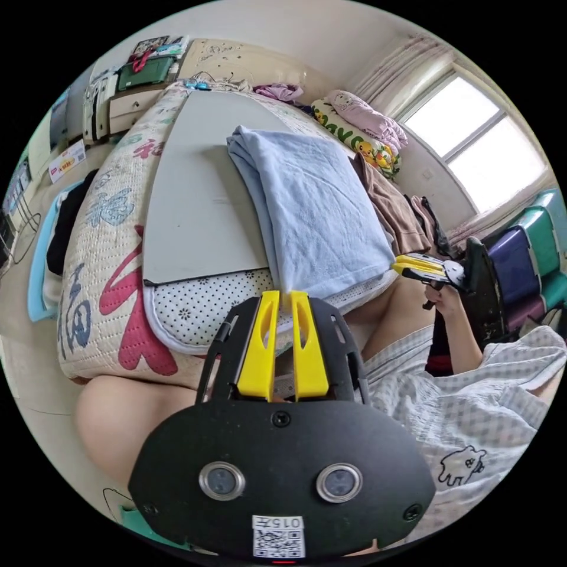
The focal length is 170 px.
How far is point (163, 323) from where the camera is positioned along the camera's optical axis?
4.26 inches

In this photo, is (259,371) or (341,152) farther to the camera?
(341,152)

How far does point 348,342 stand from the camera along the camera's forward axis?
79mm

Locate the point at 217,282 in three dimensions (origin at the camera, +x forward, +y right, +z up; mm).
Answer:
(143, -63, 6)

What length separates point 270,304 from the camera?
0.11m

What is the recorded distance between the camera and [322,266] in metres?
0.19

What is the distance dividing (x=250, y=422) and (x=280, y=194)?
21.4 cm

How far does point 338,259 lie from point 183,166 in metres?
0.24

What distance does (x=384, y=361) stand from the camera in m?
0.34

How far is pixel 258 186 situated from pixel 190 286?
0.15 meters

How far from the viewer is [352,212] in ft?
0.80

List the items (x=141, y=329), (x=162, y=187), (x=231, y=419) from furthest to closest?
(x=162, y=187) > (x=141, y=329) > (x=231, y=419)

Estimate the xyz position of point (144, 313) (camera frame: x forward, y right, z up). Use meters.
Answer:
(0.109, -0.120, -0.021)

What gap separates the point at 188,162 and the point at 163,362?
0.24m

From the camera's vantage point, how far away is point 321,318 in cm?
9.5

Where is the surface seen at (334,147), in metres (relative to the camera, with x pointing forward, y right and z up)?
(0.278, 0.106, 0.309)

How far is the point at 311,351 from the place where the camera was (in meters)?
0.08

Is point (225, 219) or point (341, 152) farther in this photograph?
point (341, 152)

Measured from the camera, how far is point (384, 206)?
41.5 cm

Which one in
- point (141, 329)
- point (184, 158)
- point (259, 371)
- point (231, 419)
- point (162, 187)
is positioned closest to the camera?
point (231, 419)

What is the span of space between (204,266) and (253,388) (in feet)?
0.37

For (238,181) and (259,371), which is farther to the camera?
(238,181)

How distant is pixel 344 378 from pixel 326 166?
326 millimetres
